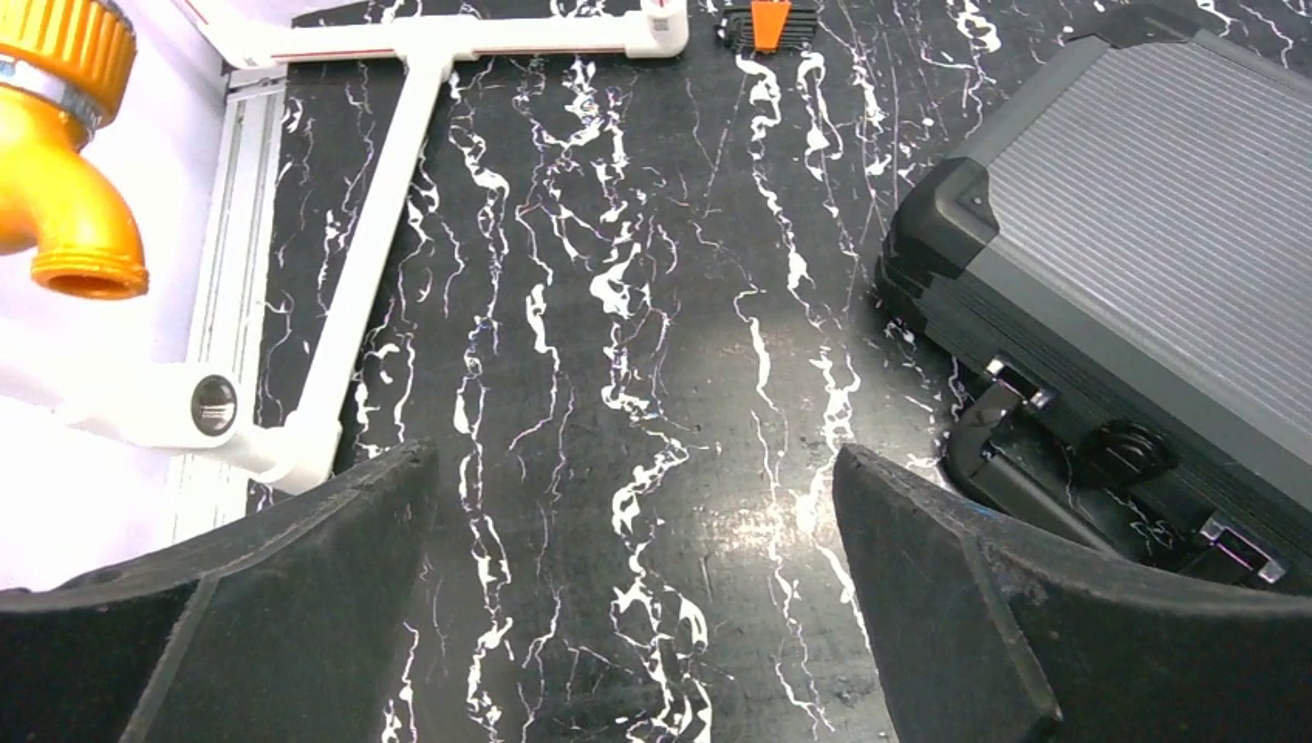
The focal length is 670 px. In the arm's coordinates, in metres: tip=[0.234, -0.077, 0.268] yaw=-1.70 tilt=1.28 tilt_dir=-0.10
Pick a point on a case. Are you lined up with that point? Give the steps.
Case: at (1096, 259)
Spot straight below the gripper: (690, 584)
Gap right in the picture ≈ 0.204 m
Gap up in the picture ≈ 0.134 m
Picture right, in the arm's axes = (cos(yaw), sin(yaw)) = (cos(-1.70), sin(-1.70)) = (-0.129, -0.992)
Picture up, in the arm's axes = (-sin(yaw), cos(yaw)) = (0.992, -0.129)
Move = gap right × picture right + gap up × picture up = 0.204 × (-0.129, -0.992) + 0.134 × (0.992, -0.129) = (0.107, -0.220) m
New position = tip + move = (0.234, -0.077) + (0.107, -0.220) = (0.341, -0.297) m
Distance to move = √(0.107² + (-0.220)²) = 0.245 m
Lined up (within 0.02 m)? 0.245 ≥ 0.02, so no
